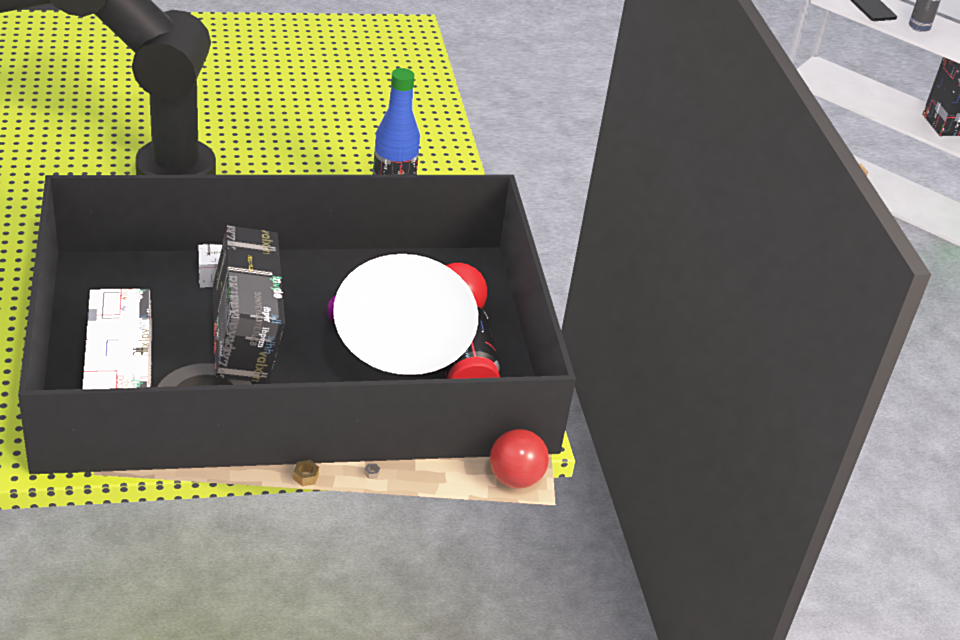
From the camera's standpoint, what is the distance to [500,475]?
5.226ft

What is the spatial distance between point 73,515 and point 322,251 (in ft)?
2.98

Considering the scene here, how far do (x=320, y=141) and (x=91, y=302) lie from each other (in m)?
0.55

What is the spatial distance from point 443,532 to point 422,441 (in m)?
0.99

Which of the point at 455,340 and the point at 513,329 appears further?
the point at 513,329

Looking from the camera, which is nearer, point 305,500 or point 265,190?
point 265,190

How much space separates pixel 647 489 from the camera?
2.48 m

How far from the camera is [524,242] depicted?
180.8 cm

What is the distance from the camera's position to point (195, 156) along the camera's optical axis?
1.97 metres

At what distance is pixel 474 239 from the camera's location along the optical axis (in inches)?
76.60

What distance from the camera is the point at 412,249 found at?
1937 millimetres

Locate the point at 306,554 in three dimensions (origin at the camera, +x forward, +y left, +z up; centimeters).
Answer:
(251.1, 30.6, -41.4)

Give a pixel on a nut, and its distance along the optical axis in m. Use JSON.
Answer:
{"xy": [306, 477], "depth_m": 1.582}

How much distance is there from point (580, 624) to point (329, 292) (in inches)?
35.78

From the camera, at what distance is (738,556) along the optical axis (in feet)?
6.82

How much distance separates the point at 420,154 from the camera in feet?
6.96

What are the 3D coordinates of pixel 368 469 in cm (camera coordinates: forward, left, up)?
(161.5, 12.7, -17.0)

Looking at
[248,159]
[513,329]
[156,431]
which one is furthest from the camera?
[248,159]

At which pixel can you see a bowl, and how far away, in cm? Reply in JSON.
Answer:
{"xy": [405, 314], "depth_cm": 173.2}
